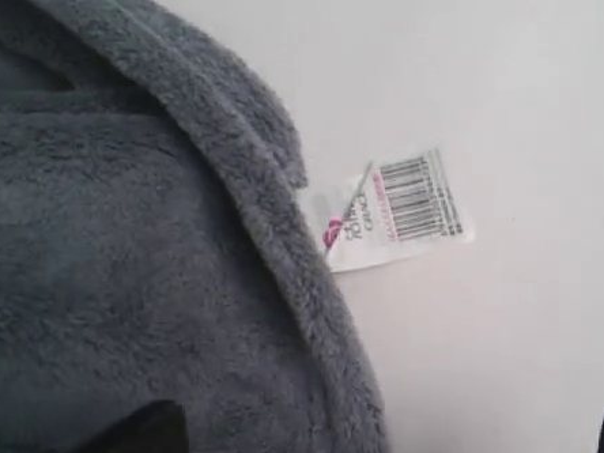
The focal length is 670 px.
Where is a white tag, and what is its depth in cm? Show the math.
Position in the image: (389, 214)
Opposite edges: (373, 164), (397, 259)
Apparent size = √((397 - 373)² + (259 - 164)²) = 98 px
Real size ≈ 2.8 cm
Distance from the camera = focal length · real size / apparent size = 670 · 2.8 / 98 = 19.1 cm
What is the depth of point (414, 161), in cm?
18.6
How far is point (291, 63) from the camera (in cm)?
19.7
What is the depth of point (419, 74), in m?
0.189
